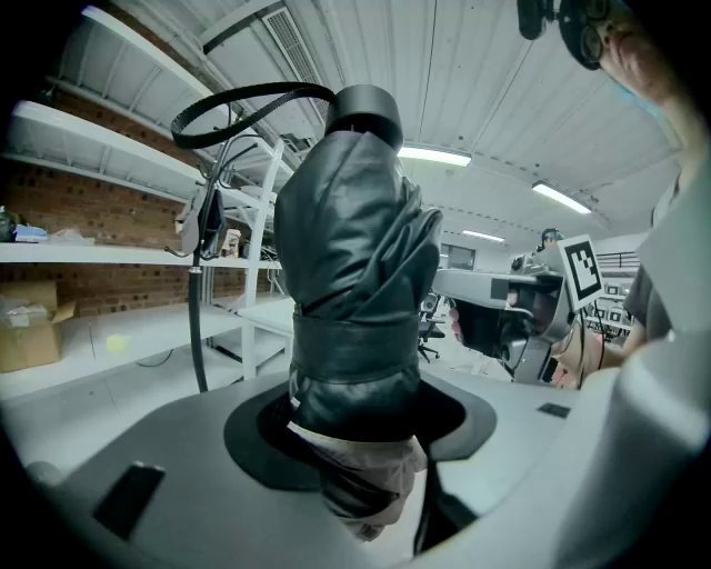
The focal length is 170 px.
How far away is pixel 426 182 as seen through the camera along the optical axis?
9.119 feet

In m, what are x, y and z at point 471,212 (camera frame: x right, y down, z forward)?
(2.779, -1.742, 3.465)

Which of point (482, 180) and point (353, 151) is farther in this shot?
point (482, 180)

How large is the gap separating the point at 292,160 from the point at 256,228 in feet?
5.366

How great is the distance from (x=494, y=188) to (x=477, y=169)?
65.6cm

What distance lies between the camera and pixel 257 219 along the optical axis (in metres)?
1.046

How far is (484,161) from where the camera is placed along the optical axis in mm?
1721

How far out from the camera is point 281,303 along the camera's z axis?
1137 mm

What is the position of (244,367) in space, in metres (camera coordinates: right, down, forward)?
(-0.718, 0.532, 0.886)

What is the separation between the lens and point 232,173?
119.6 cm

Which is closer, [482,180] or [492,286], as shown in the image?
[492,286]

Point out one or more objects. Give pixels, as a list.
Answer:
- umbrella (357, 257)

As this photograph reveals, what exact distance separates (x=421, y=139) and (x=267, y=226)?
7.395 ft

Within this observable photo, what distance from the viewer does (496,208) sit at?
2.893 metres

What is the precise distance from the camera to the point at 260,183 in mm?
1539

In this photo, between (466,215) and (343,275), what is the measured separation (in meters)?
4.877

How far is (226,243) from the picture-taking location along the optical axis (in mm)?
915

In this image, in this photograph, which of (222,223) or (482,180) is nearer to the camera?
(222,223)
